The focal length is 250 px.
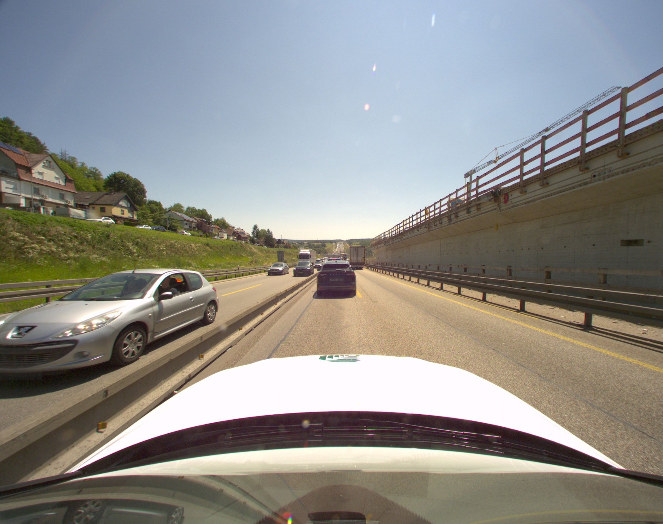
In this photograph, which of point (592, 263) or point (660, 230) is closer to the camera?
point (660, 230)

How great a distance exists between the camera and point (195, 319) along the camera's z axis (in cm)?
557

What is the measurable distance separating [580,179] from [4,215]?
36767 mm

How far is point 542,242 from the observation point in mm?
11291

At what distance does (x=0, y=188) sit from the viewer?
3858 cm

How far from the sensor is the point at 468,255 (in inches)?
707

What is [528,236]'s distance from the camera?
12.2 meters

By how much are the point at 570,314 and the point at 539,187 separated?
586 centimetres

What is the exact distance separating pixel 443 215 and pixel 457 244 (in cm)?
254

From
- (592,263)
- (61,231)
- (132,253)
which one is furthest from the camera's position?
(132,253)

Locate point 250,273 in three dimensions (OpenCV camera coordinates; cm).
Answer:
(-1022, 152, 2964)

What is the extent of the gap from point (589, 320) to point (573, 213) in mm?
5714

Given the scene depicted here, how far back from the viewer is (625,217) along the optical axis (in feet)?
26.5

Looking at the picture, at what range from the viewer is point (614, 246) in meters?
8.38

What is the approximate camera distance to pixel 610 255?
8.47 metres

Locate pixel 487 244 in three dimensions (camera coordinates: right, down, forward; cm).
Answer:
(960, -101, 1579)

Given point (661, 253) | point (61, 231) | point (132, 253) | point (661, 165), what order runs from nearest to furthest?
1. point (661, 165)
2. point (661, 253)
3. point (61, 231)
4. point (132, 253)

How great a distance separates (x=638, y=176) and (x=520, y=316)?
5.26 meters

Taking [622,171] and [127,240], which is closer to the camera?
[622,171]

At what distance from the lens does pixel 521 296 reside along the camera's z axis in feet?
24.1

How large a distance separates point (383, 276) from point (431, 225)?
6.46 meters

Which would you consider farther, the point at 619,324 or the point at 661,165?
the point at 661,165

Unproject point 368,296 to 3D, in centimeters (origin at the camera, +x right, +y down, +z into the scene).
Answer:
(144, 156, 1092)
